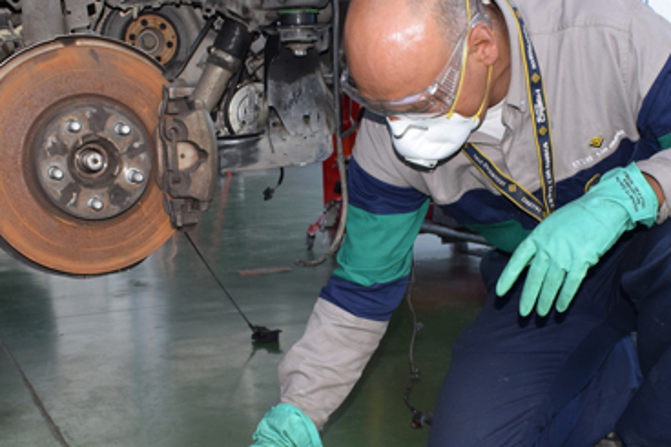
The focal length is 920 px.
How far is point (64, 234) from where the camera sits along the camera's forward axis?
1931 millimetres

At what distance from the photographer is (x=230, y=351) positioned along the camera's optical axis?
9.50 feet

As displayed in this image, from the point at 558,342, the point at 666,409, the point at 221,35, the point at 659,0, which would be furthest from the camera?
the point at 659,0

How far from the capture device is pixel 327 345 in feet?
5.63

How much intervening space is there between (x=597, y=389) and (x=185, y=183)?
960 millimetres

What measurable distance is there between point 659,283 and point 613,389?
0.46m

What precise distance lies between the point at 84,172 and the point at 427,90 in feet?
2.69

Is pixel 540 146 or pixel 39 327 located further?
pixel 39 327

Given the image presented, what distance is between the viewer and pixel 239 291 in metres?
3.82

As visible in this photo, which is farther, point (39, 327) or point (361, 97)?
point (39, 327)

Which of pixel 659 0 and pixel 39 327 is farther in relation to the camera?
pixel 659 0

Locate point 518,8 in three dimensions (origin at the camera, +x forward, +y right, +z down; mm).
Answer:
(1643, 326, -381)

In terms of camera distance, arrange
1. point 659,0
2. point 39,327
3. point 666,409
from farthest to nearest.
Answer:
point 659,0
point 39,327
point 666,409

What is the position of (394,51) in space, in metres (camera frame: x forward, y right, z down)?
(1.43, 0.09, -0.26)

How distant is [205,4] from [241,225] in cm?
372

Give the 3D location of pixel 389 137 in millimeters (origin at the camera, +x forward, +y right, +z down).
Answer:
(1712, 100, -158)

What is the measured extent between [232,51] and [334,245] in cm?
55

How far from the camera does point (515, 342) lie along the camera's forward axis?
5.99 feet

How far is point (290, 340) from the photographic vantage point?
301 cm

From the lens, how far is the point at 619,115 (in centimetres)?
160

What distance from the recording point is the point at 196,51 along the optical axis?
229 cm

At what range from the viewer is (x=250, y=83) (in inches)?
94.7

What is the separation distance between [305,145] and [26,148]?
2.51ft
